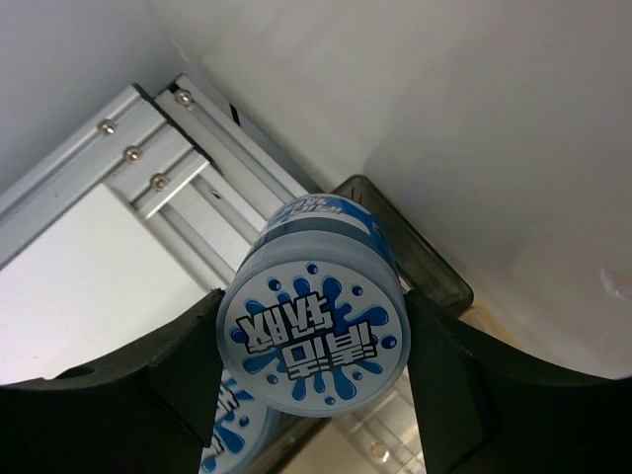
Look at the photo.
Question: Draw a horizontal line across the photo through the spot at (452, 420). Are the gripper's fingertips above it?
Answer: yes

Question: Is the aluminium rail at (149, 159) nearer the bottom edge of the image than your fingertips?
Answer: no

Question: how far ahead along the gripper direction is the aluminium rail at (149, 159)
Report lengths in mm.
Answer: 145 millimeters

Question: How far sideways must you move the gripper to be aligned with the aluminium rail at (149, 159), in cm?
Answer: left by 11.9 centimeters

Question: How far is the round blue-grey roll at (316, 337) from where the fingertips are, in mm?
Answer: 30 millimeters

